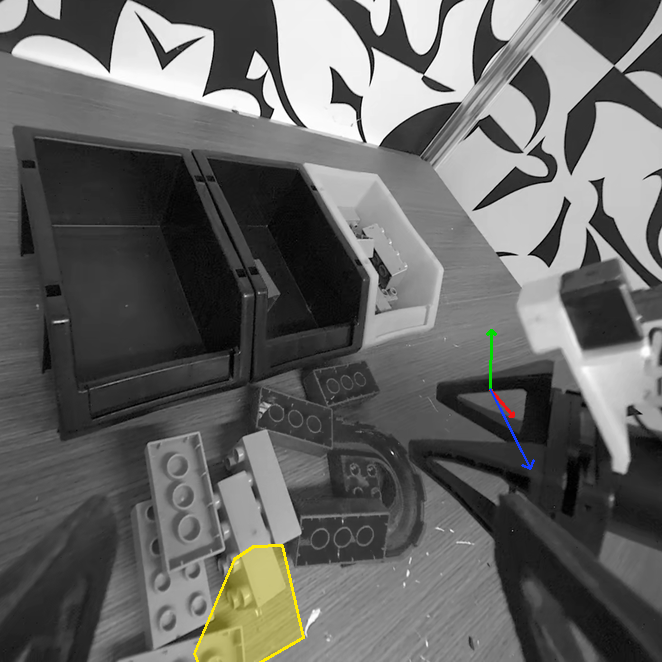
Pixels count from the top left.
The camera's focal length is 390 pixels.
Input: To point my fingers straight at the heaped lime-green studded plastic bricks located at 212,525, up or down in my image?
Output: down
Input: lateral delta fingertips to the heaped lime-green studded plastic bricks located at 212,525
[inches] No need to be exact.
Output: left 2 inches
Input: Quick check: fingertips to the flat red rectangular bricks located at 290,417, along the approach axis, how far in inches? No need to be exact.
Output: 7 inches
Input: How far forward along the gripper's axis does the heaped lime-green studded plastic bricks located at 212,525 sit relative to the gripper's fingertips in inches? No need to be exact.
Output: 3 inches
